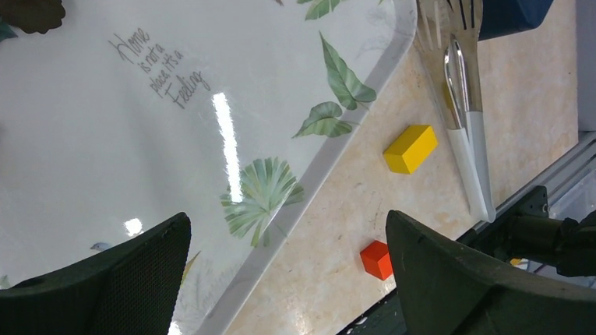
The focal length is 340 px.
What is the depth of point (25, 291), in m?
0.063
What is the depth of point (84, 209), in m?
0.205
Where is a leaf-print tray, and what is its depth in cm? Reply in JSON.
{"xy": [182, 104], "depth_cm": 22.7}
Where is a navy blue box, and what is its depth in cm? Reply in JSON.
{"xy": [515, 8], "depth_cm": 32.8}
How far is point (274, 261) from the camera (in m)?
0.290
